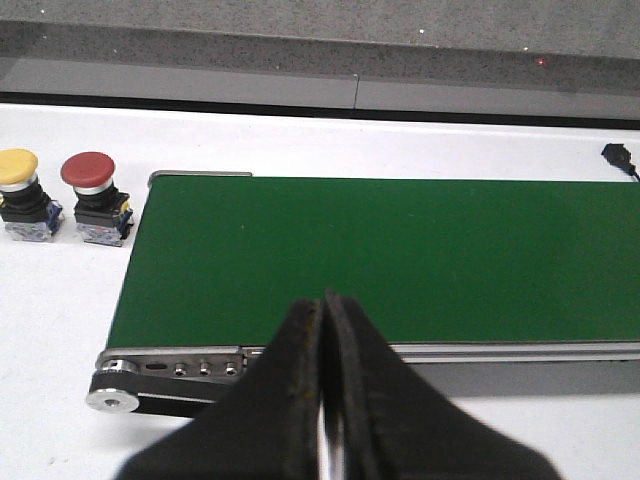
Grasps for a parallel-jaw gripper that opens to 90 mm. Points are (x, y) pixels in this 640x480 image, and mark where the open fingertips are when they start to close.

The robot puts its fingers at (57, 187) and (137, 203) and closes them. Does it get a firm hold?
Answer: Yes

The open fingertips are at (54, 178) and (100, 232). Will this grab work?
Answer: No

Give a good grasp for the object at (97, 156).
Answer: [[56, 206], [135, 185]]

